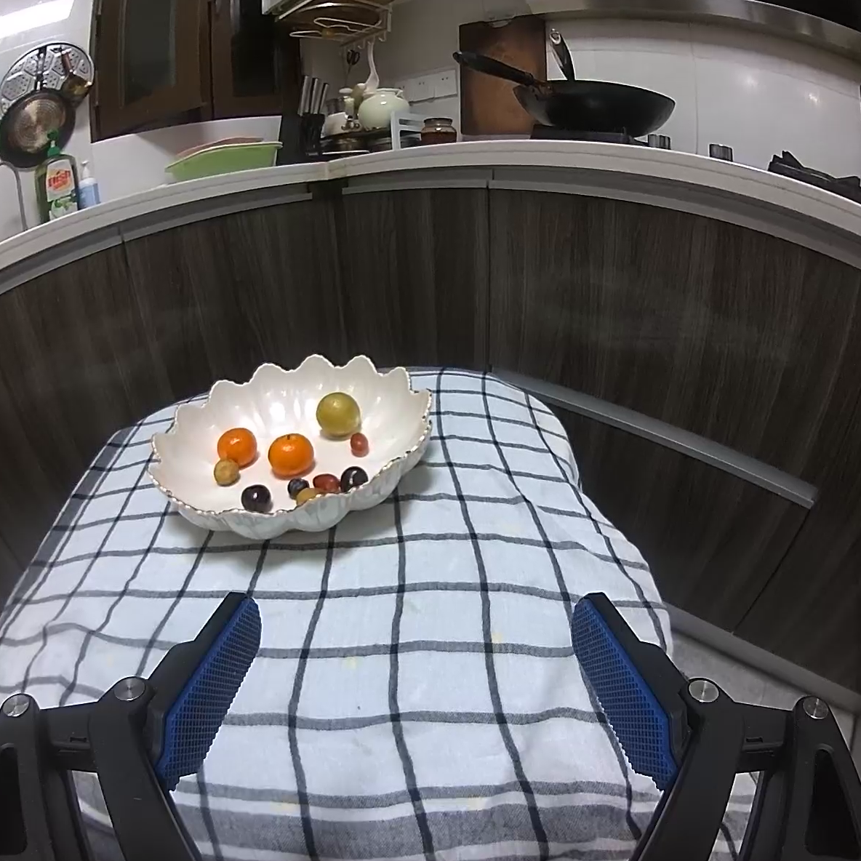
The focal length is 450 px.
Prompt: Before I do anything, I need to know how wide the yellow-green fruit at (338, 413) is. I need it in inches. Tell me briefly.
Response: It measures about 1.9 inches.

Prompt: Which one is farther, camera-wise: the yellow-green fruit at (338, 413) or the wok at (569, 105)? Tell me briefly.
Response: The wok is farther.

Prompt: Checking: how far is the yellow-green fruit at (338, 413) from the checked cloth at (415, 715)? I need it in inches. Tell me briefly.
Response: About 12.7 inches apart.

Prompt: Seen from the camera, which is farther off, the white scalloped bowl or the checked cloth? Tell me briefly.
Response: The white scalloped bowl is deeper.

